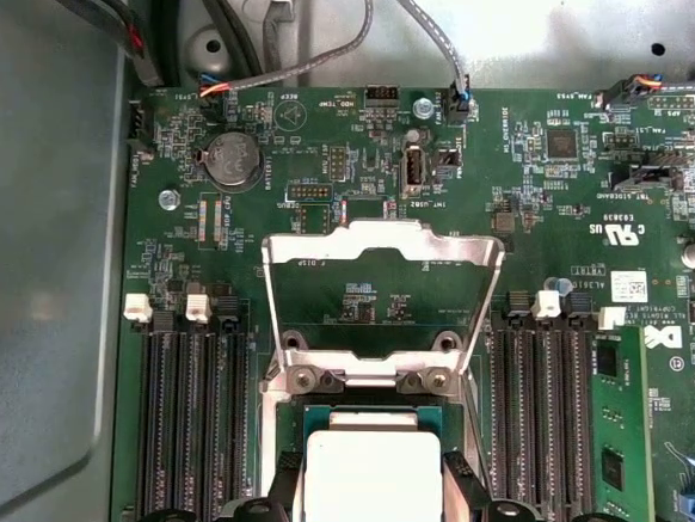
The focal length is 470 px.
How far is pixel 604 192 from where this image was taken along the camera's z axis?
0.177m

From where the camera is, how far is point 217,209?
0.175 meters

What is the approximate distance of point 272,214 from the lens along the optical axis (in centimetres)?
17.5

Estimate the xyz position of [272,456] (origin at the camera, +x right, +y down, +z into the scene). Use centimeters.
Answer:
(-2.6, 6.8, 16.2)

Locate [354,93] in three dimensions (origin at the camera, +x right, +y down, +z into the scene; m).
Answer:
(0.002, -0.064, 0.181)

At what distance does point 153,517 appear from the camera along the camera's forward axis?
97mm

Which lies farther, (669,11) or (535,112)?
(669,11)

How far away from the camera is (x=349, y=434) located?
145mm

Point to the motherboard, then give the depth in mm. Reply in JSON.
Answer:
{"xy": [317, 155], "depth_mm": 178}

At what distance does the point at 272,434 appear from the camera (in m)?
0.164

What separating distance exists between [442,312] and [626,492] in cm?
7.8

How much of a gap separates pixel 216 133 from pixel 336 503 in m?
0.136

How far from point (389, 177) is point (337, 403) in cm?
8.4

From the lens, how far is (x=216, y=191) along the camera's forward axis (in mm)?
176

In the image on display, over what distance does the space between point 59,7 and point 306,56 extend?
0.093 metres

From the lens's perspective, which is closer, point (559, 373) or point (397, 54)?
point (559, 373)

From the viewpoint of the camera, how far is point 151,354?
16.6 cm
